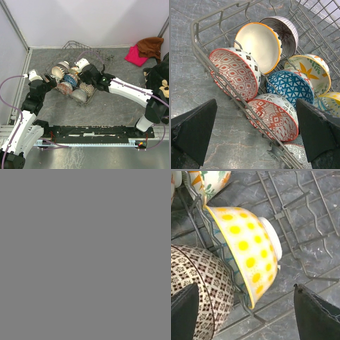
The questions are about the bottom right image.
The range from the camera to the yellow bowl at (242, 249) is 0.206 metres.
Measured from the camera, the farther of pixel (211, 303) and pixel (321, 194) is pixel (321, 194).
Pixel (319, 336) is at a depth of 0.097 metres.
The depth of pixel (263, 335) is 0.338 metres.
